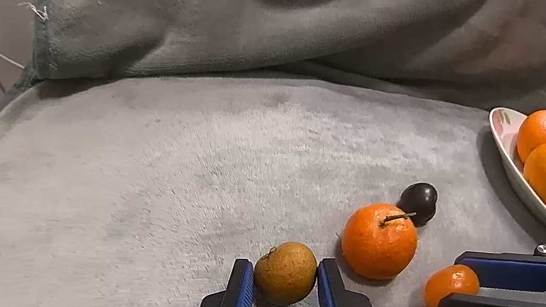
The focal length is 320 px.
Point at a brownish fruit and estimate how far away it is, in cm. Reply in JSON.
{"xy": [284, 272], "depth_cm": 11.5}
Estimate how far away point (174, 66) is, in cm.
21.9
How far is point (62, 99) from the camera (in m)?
0.186
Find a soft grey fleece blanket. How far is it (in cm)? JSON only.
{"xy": [169, 175], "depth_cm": 16.4}
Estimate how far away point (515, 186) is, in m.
0.213
